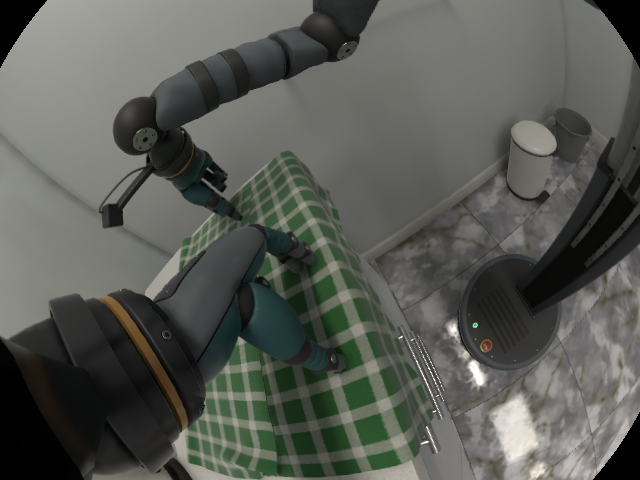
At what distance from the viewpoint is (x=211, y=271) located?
86 mm

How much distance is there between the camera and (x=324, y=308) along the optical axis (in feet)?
0.634

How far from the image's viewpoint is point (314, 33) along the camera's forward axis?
0.178m

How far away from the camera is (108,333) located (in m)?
0.035

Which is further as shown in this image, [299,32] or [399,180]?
[399,180]

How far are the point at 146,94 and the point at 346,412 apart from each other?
2.365 ft

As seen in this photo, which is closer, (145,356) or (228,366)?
(145,356)

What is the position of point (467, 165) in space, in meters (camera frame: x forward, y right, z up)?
(0.876, 0.735, 0.371)

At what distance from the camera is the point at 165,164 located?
0.623ft

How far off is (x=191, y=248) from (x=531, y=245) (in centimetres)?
135.6

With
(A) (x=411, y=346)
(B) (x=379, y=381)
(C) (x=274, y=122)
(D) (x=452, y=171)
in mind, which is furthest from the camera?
(D) (x=452, y=171)

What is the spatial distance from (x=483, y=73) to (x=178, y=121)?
102.2 cm

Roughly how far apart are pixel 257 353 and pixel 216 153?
555 millimetres

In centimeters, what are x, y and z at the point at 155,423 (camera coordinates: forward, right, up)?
(3.0, -4.2, -4.6)

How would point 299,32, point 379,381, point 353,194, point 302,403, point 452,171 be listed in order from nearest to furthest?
point 379,381, point 302,403, point 299,32, point 353,194, point 452,171

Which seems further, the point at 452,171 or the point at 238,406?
the point at 452,171

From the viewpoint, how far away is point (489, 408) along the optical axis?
1.739ft

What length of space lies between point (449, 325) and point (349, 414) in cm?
92.8

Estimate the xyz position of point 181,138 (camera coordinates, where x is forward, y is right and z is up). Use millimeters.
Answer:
(192, -155, 113)

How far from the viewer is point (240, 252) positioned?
10.5 cm

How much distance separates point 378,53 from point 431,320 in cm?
106.4

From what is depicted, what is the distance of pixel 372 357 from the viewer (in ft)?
0.492

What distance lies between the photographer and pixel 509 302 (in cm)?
55.6
